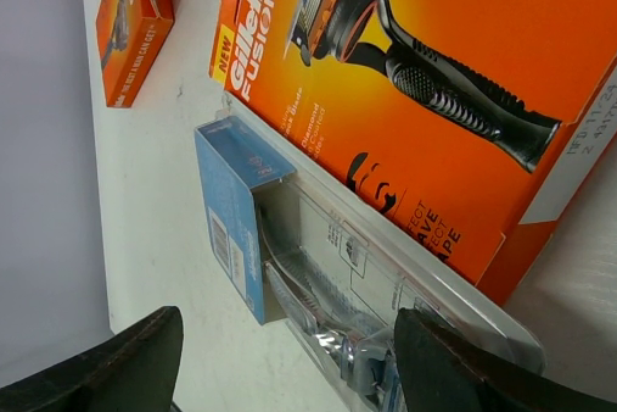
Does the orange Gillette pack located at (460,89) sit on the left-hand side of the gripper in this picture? No.
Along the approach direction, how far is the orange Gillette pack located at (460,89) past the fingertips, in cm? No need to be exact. Still 3cm.
